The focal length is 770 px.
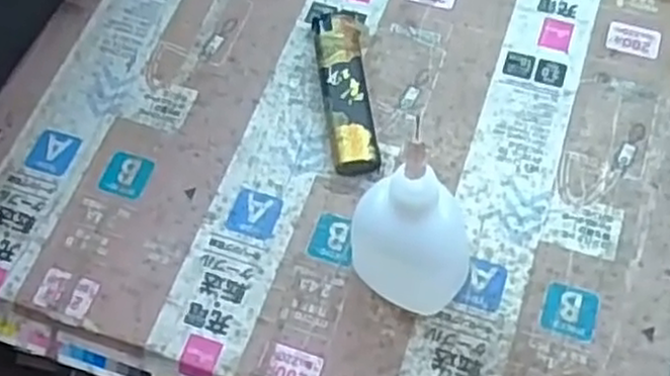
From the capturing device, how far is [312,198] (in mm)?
326

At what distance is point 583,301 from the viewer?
0.299 meters

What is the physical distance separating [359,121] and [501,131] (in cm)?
6.2

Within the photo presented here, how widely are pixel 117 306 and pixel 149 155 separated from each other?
69 mm

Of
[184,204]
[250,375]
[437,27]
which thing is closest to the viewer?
[250,375]

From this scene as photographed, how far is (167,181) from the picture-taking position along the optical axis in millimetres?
333

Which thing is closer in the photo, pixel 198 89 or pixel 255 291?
pixel 255 291

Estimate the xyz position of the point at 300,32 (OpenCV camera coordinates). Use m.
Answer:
(-0.016, -0.073, 0.363)

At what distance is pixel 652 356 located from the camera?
0.943 feet

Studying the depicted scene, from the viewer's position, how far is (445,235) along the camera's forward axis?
0.841 ft

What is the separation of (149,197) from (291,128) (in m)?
0.068

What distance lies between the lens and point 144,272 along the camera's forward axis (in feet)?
1.030

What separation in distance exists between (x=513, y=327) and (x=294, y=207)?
0.101 m

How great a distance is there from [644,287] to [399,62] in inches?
5.64

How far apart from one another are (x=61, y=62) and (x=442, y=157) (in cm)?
18.3

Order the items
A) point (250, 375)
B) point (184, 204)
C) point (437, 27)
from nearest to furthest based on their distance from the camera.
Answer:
point (250, 375), point (184, 204), point (437, 27)

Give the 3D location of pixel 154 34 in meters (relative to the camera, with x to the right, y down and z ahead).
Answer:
(-0.086, -0.073, 0.368)

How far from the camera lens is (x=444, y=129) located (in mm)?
336

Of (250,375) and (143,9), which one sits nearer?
(250,375)

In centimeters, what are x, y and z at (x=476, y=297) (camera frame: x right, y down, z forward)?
(5.6, 4.3, 30.3)

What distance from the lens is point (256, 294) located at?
0.308m

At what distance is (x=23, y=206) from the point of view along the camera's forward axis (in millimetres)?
330
